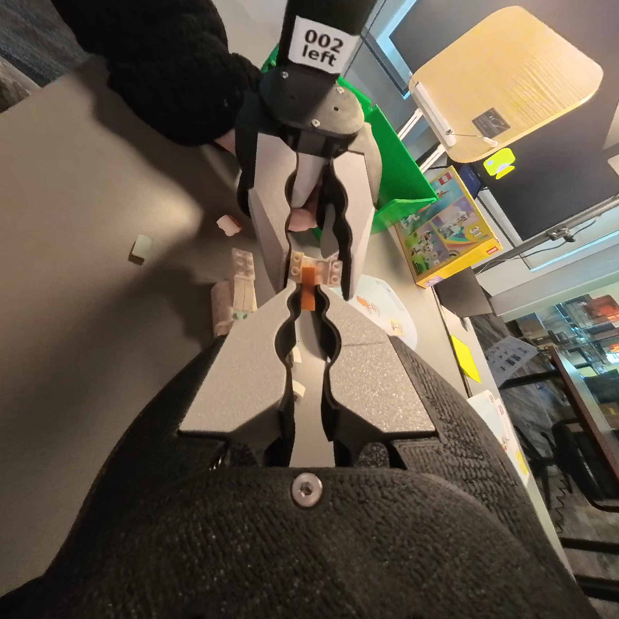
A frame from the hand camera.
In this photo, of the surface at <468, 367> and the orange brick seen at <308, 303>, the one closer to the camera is the orange brick seen at <308, 303>.
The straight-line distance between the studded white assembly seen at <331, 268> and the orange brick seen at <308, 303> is 0.026 m.
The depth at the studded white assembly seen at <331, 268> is 0.154 m.
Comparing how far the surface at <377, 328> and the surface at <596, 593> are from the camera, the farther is the surface at <596, 593>.
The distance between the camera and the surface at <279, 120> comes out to 0.163 m.
